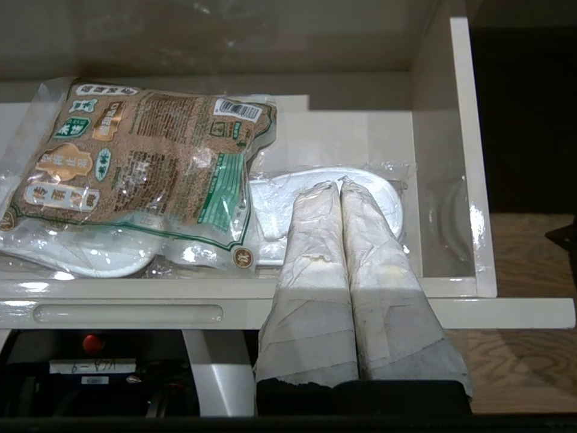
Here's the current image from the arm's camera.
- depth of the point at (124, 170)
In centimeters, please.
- 43.0 centimeters
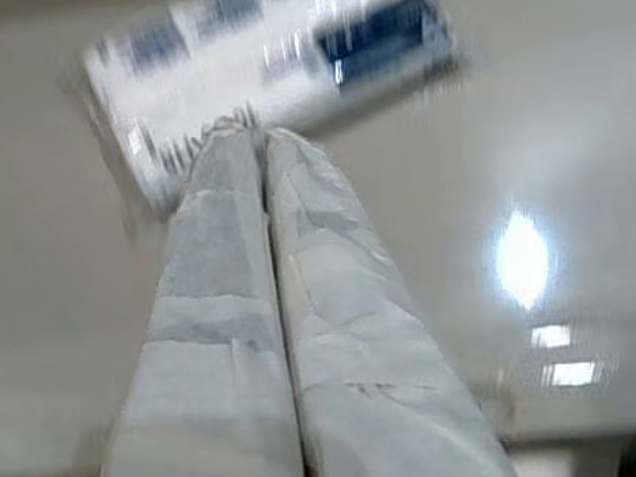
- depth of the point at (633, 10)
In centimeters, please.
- 53.8 centimeters
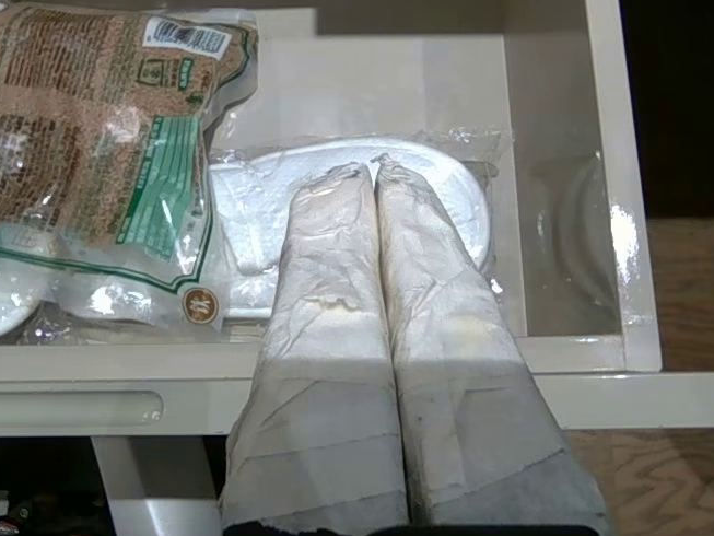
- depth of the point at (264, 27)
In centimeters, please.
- 48.8 centimeters
